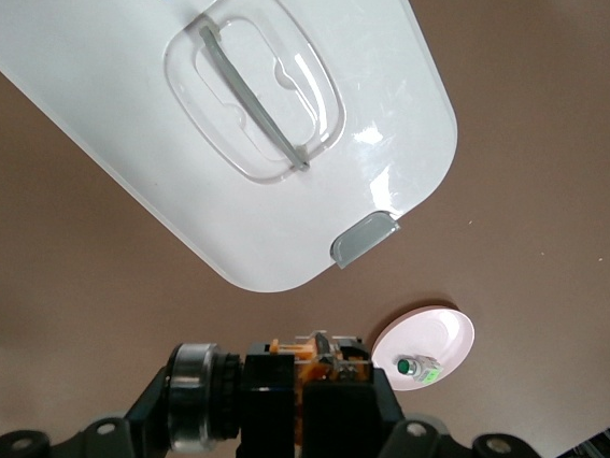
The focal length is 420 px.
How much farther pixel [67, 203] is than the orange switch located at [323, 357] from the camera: 12.0 inches.
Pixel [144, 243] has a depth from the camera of 19.1 inches.
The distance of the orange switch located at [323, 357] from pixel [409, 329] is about 21.8 inches.
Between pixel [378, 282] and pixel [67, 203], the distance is 16.1 inches.
